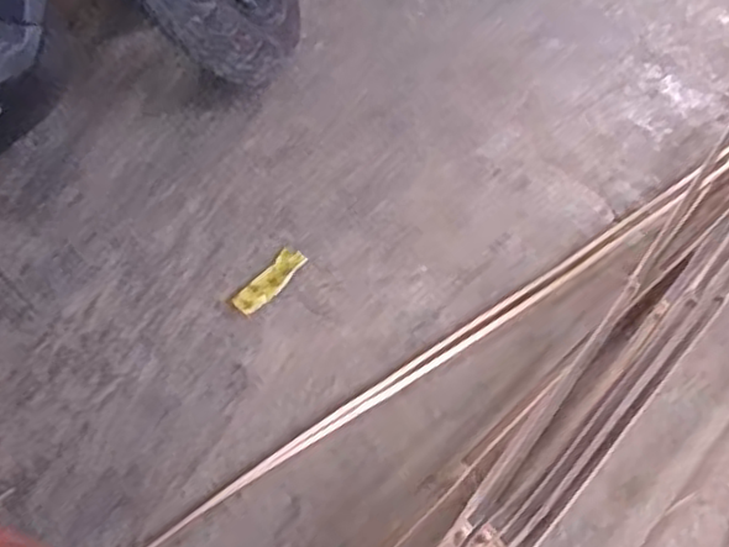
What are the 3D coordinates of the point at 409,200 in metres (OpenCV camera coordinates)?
(0.056, -0.092, 0.958)

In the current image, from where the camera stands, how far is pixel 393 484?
75.5 centimetres

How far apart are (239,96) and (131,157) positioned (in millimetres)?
171

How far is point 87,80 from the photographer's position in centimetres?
105.3

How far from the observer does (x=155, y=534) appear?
0.709 metres

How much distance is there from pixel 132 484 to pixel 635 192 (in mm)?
708

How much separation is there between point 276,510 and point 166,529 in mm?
108

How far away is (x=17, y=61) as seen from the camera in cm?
64.5

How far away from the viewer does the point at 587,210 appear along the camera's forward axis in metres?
0.965

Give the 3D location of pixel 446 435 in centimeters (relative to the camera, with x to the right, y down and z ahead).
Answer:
(8.6, 17.0, 78.5)

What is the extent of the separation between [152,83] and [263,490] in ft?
2.020

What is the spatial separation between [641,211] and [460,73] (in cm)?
33.6

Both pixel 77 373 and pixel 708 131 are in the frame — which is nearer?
pixel 77 373

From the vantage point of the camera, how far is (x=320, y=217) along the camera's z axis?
94.0cm

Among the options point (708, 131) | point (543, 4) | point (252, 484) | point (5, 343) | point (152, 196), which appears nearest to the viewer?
point (252, 484)

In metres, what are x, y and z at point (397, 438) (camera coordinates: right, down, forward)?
(0.034, 0.174, 0.781)

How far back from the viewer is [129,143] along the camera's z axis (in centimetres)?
100.1

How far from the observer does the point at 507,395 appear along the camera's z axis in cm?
81.3

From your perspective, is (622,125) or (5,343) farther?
(622,125)

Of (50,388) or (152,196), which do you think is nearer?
(50,388)

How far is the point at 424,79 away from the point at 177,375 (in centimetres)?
56.1

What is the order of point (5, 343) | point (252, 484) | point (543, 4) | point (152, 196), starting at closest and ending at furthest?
1. point (252, 484)
2. point (5, 343)
3. point (152, 196)
4. point (543, 4)

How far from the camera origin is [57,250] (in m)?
0.894
